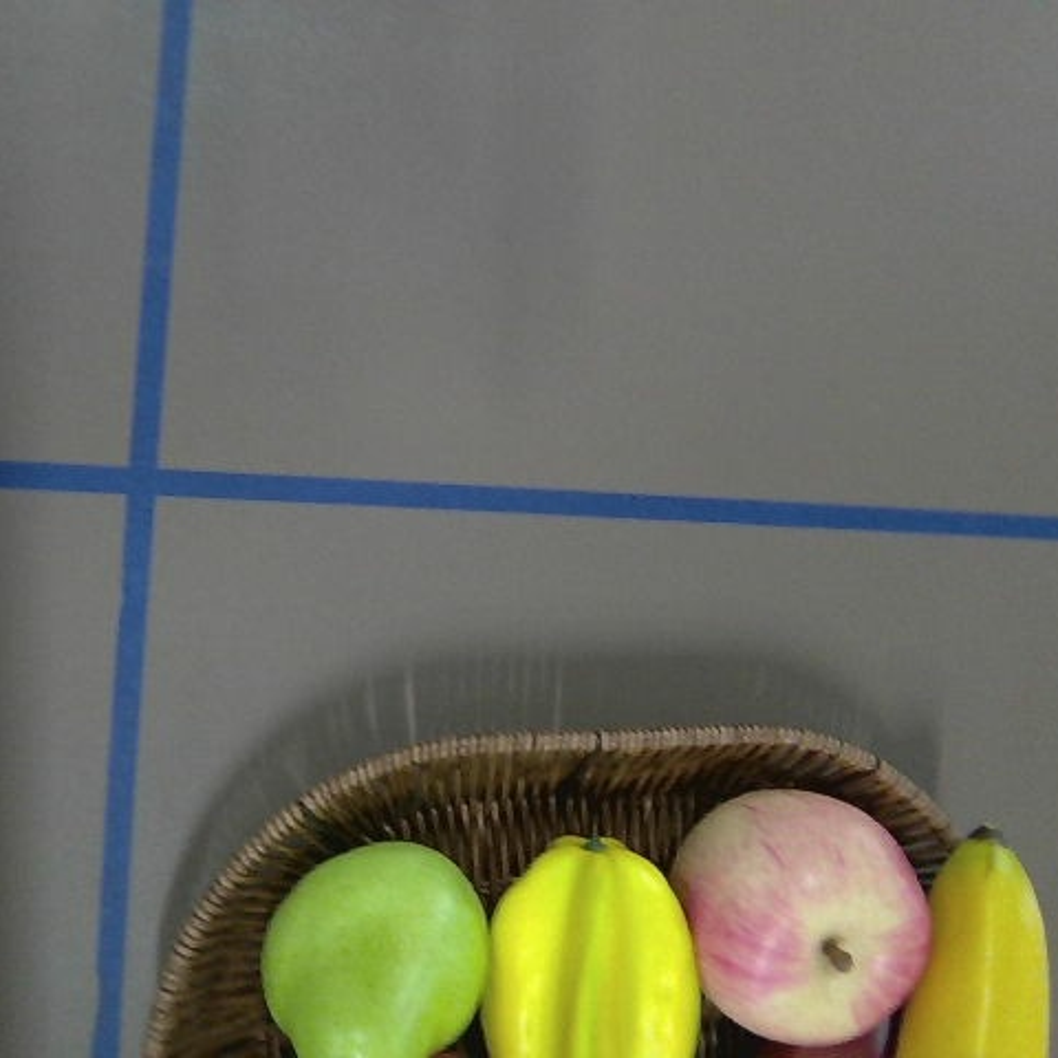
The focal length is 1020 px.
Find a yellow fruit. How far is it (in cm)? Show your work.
Location: (591, 962)
Endpoints: (492, 946), (693, 946)
Apparent size = 693 - 492 = 201 px
Actual size ≈ 6.5 cm
Distance = focal length · actual size / apparent size = 1020 · 6.5 / 201 = 33.0 cm
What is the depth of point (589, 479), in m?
0.39
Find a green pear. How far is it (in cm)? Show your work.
Location: (366, 953)
Endpoints: (263, 949), (488, 949)
Apparent size = 488 - 263 = 225 px
Actual size ≈ 7.3 cm
Distance = focal length · actual size / apparent size = 1020 · 7.3 / 225 = 33.1 cm
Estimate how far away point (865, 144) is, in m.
0.40
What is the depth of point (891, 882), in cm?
32.2
